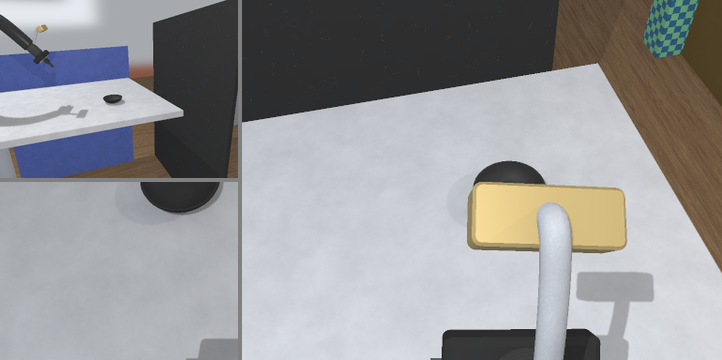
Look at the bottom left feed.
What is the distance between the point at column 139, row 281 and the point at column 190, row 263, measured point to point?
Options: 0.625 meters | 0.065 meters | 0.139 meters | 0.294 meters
0.065 meters
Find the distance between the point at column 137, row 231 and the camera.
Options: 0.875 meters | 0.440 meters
0.440 meters
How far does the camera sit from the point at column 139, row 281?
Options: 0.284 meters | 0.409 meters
0.409 meters
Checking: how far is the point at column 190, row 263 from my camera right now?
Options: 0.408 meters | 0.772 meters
0.408 meters
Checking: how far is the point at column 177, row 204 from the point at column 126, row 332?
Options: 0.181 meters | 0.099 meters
0.181 meters
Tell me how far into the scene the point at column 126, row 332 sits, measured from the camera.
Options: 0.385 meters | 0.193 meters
0.385 meters
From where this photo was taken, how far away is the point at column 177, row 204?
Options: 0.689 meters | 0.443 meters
0.443 meters
